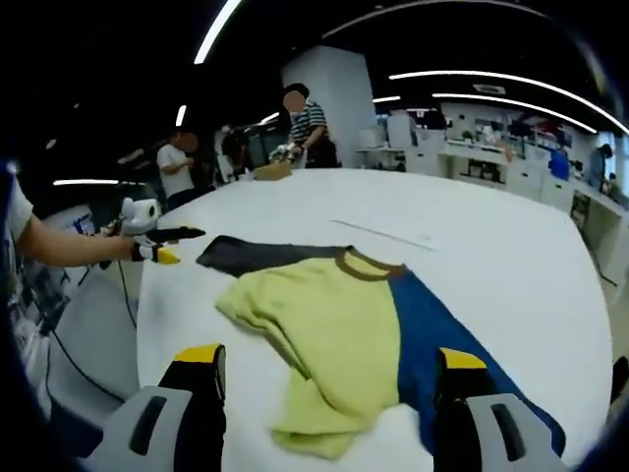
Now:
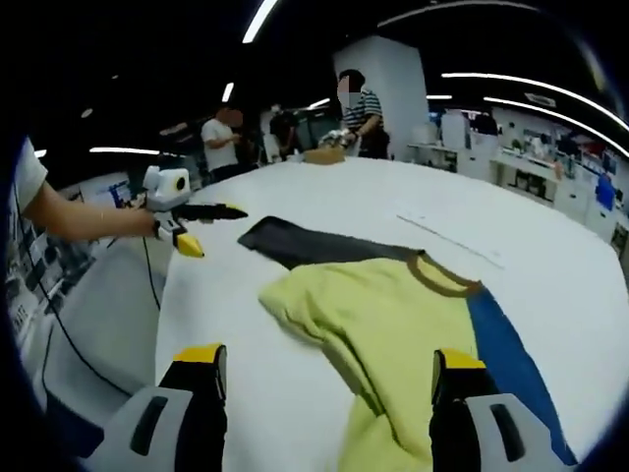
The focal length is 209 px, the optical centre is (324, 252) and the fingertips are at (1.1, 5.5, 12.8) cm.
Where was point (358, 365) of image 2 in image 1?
[288, 343]
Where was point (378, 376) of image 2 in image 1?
[305, 349]
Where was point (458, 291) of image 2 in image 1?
[380, 275]
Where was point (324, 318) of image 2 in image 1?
[261, 310]
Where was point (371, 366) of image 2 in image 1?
[299, 342]
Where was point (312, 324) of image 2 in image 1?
[253, 317]
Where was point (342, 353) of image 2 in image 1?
[276, 335]
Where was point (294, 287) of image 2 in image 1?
[239, 291]
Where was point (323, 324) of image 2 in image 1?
[262, 316]
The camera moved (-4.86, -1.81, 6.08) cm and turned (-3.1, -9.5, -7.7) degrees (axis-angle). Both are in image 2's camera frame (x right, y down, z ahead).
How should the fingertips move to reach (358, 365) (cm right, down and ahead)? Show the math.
Match in image 1: (288, 343)
Lens distortion: too large to triangulate
Estimated depth ≈ 17.7 cm
Right of the camera ≈ 3.2 cm
Down from the camera ≈ 10.7 cm
From the fingertips = (right, down, depth) - fingertips = (3.2, 10.7, 17.7) - (1.1, 5.5, 12.8) = (2.1, 5.2, 4.9) cm
If I closed now, would that point be between the fingertips? no
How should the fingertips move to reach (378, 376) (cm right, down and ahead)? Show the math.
Match in image 1: (305, 349)
Lens distortion: too large to triangulate
Estimated depth ≈ 16.6 cm
Right of the camera ≈ 5.1 cm
Down from the camera ≈ 11.5 cm
From the fingertips = (right, down, depth) - fingertips = (5.1, 11.5, 16.6) - (1.1, 5.5, 12.8) = (4.0, 6.0, 3.8) cm
If I closed now, would that point be between the fingertips? no
